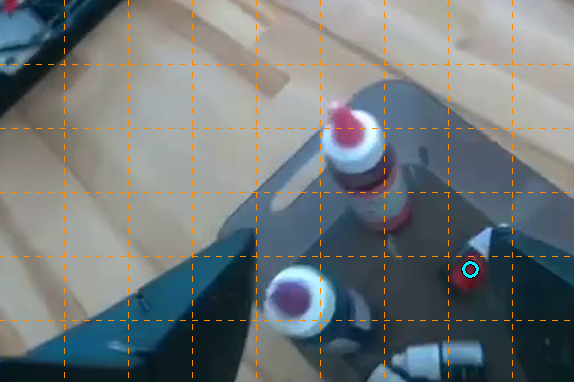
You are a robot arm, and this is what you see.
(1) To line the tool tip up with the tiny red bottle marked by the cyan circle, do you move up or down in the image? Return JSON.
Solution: {"value": "down"}
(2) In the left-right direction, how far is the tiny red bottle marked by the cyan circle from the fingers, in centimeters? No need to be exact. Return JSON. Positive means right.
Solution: {"right_cm": 7}
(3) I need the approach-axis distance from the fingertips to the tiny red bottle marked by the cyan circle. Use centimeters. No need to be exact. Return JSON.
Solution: {"value_cm": 15}
